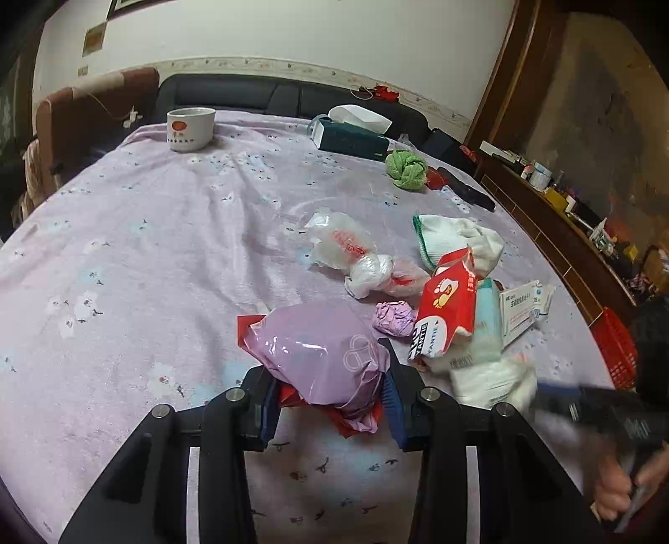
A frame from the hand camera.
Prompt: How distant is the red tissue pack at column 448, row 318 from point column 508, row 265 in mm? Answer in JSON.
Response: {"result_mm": 300}

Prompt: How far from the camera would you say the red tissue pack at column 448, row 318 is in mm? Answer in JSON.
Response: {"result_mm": 135}

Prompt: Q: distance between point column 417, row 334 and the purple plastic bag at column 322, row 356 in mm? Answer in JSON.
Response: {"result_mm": 83}

